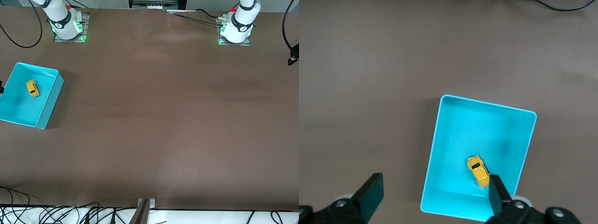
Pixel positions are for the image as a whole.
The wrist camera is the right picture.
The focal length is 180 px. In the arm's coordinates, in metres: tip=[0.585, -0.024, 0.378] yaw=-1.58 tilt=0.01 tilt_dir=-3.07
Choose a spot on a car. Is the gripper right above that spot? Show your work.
Car: pixel (479, 171)
Where the gripper would land: (444, 116)
Error right in the image ≈ 0.100 m
Error up in the image ≈ -0.162 m
Image right, in the arm's axes = (cos(yaw), sin(yaw)) = (cos(-1.58), sin(-1.58)) = (-0.009, -1.000)
Image up, in the arm's axes = (-sin(yaw), cos(yaw)) = (1.000, -0.009)
Move = error right × image right + error up × image up = 0.100 × (-0.009, -1.000) + (-0.162) × (1.000, -0.009) = (-0.163, -0.099) m
Goal = tip + move = (0.585, -0.024) + (-0.163, -0.099) = (0.422, -0.123) m
Length of the move = √((-0.163)² + (-0.099)²) = 0.191 m
Lined up (within 0.02 m)? 0.191 ≥ 0.02, so no
